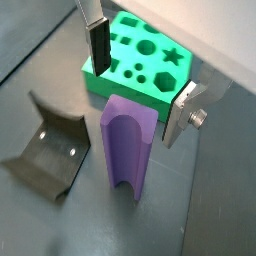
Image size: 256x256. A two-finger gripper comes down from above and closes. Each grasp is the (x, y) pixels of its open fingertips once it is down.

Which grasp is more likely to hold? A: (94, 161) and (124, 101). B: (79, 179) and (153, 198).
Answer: A

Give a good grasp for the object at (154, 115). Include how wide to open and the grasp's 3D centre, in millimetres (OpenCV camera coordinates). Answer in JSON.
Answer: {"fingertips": [[99, 124], [160, 152]], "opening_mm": 82, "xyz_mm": [4, 9, 196]}

